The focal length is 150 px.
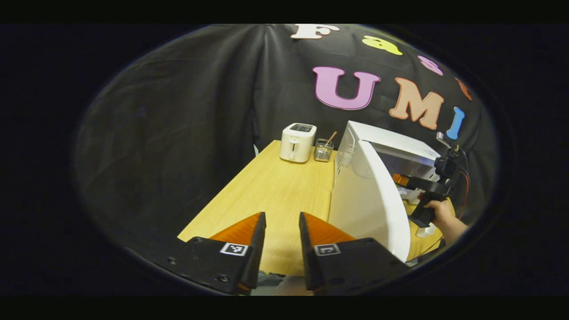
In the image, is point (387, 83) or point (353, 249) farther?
point (387, 83)

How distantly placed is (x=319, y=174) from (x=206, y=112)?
536 mm

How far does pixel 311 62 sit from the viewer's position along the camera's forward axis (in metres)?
0.523

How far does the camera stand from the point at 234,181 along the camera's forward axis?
0.455m

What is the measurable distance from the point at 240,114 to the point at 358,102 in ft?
1.913

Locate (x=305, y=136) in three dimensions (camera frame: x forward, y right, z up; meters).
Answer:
(0.531, 0.077, 0.113)

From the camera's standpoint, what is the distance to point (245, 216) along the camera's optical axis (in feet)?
1.104

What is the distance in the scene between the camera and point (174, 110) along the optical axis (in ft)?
1.122

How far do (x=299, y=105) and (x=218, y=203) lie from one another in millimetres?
616

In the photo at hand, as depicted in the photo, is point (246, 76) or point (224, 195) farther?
point (246, 76)

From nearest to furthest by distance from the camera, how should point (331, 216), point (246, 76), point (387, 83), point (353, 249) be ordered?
point (353, 249) → point (331, 216) → point (387, 83) → point (246, 76)

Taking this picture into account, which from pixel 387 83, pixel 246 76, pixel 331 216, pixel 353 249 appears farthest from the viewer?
pixel 246 76

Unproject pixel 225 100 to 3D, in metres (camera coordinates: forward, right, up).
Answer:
(0.531, -0.263, 0.310)

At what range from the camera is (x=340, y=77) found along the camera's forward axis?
0.517m

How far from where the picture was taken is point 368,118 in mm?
570

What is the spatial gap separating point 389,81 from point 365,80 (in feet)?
0.419

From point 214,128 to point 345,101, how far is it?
0.614 m

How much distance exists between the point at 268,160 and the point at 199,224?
1.287 ft

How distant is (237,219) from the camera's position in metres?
0.324

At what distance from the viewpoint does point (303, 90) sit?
0.621 metres

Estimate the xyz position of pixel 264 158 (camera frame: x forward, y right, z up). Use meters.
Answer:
(0.606, -0.089, 0.018)

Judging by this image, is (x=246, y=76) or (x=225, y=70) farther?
(x=246, y=76)

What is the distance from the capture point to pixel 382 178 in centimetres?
17.4
